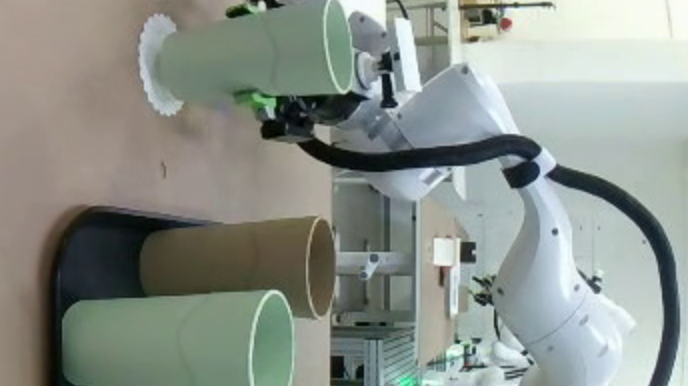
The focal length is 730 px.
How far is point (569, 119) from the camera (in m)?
4.31
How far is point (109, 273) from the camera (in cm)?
55.9
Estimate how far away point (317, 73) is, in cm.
58.3
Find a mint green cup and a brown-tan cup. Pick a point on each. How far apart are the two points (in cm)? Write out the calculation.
Mint green cup: at (217, 353), depth ≈ 43.5 cm
Brown-tan cup: at (261, 255), depth ≈ 56.5 cm
Gap across the image ≈ 7.0 cm
Depth gap = 56.5 - 43.5 = 13.0 cm
Straight-line distance = √(gap across the image² + depth gap²) = √(7.0² + 13.0²) = 14.8 cm
